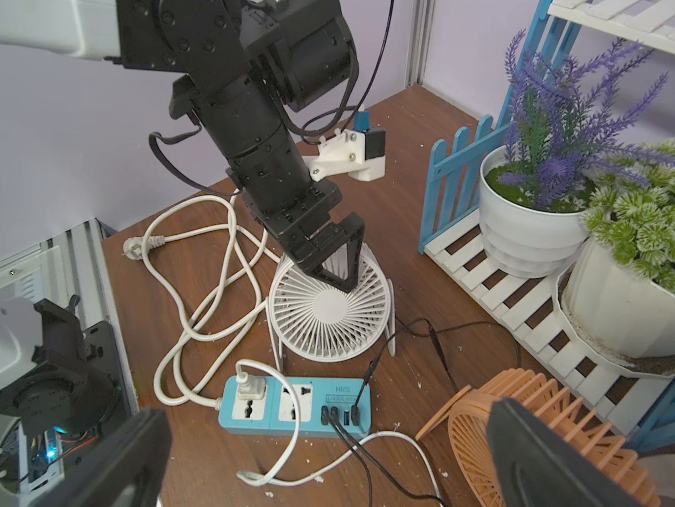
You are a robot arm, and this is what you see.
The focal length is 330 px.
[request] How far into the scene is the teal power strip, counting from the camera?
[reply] The teal power strip has a depth from the camera of 342 millimeters.
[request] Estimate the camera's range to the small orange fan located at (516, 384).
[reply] The small orange fan located at (516, 384) is at a depth of 270 millimeters.
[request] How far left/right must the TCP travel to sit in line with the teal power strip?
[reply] Laterally, the teal power strip lies away from the gripper tips by 48 millimeters to the left.
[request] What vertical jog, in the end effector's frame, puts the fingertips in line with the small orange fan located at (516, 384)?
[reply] For the arm to point straight at the small orange fan located at (516, 384), its up/down shift in gripper coordinates is 135 millimeters down.
